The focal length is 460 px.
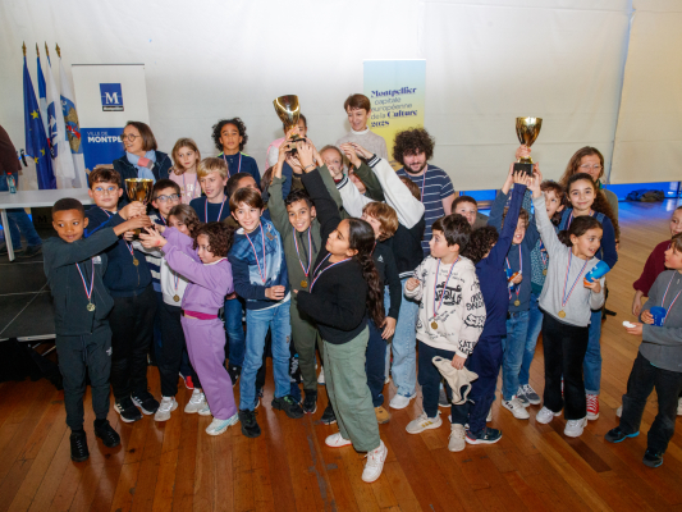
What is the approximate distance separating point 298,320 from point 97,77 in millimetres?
4594

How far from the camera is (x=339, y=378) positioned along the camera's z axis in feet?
7.71

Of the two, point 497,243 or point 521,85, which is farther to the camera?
point 521,85

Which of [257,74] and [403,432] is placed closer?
[403,432]

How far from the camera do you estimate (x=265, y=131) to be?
6.33 metres

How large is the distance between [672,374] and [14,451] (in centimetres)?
371

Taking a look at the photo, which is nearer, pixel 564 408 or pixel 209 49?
pixel 564 408

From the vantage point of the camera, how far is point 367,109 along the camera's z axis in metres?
3.69

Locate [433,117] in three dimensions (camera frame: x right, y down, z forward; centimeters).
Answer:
(136, -204, 666)

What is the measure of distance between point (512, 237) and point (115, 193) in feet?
7.71

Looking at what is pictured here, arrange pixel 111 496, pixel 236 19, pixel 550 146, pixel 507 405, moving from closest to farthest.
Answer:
pixel 111 496 < pixel 507 405 < pixel 236 19 < pixel 550 146

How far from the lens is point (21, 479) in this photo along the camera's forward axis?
8.29 feet

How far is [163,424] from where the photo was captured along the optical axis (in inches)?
117

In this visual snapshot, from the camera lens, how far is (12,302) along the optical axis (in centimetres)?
410

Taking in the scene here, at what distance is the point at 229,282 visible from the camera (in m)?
2.65

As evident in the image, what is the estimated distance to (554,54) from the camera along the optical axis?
265 inches

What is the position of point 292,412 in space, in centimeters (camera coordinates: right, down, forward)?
(-31, 101, 296)

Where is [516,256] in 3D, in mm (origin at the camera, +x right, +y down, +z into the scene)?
(1063, 4, 2725)

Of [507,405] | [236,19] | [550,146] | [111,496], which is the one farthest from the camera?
[550,146]

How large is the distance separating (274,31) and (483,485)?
18.9ft

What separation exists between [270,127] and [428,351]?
4.64m

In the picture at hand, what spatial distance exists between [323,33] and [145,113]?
99.7 inches

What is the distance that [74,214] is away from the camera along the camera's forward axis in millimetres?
2482
